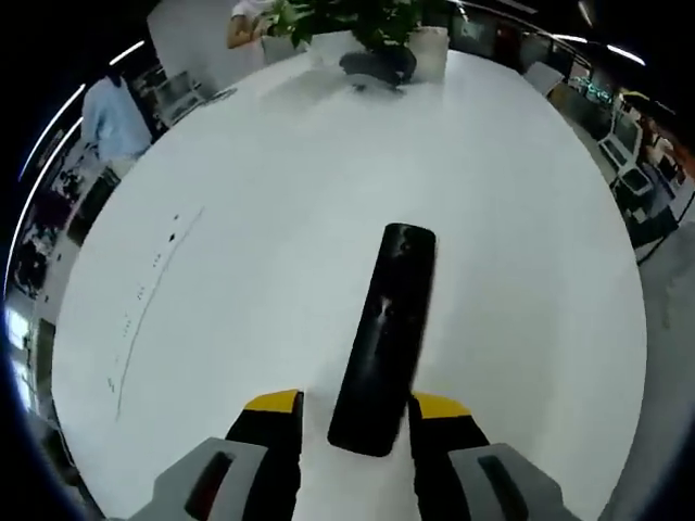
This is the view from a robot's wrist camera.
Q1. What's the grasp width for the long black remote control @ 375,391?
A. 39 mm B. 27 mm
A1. A

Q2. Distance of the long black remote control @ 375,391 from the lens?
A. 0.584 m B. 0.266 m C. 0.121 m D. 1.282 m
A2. C

